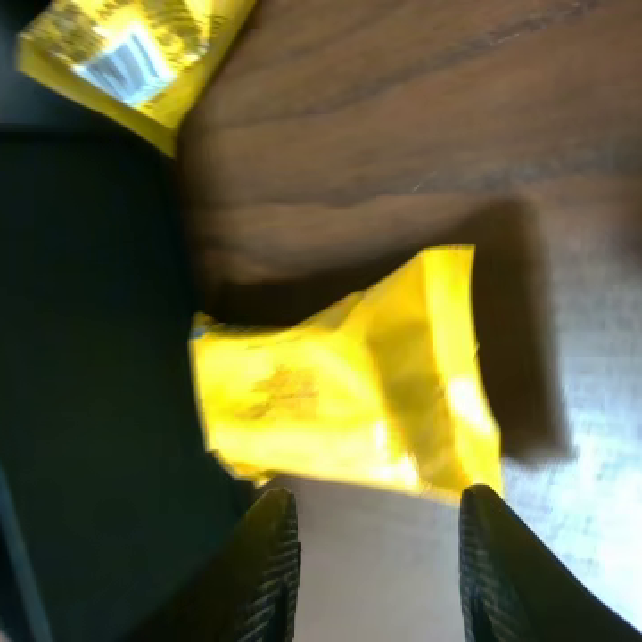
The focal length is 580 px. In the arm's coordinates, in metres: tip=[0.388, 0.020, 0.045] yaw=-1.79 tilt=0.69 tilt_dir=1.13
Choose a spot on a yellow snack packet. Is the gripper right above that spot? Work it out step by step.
Yellow snack packet: pixel (343, 400)
Going straight down, the gripper lands at: (500, 431)
Offset right in the image ≈ -0.035 m
Offset up in the image ≈ 0.002 m
Image right, in the arm's axes = (cos(yaw), sin(yaw)) = (cos(-1.79), sin(-1.79)) = (-0.217, -0.976)
Image up, in the arm's axes = (-sin(yaw), cos(yaw)) = (0.976, -0.217)
Move = offset right * image right + offset up * image up = -0.035 * (-0.217, -0.976) + 0.002 * (0.976, -0.217) = (0.010, 0.034) m
Goal = tip + move = (0.388, 0.020) + (0.010, 0.034) = (0.398, 0.054) m
Distance to move = sqrt(0.010^2 + 0.034^2) = 0.035 m
Lined up (within 0.02 m)? 0.035 >= 0.02, so no
